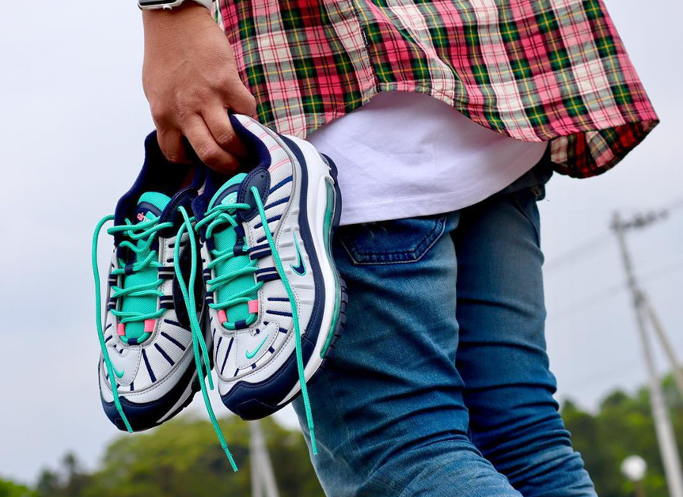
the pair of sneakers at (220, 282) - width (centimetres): 23.0
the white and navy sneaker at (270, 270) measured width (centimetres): 11.4
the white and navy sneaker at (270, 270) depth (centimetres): 92.9
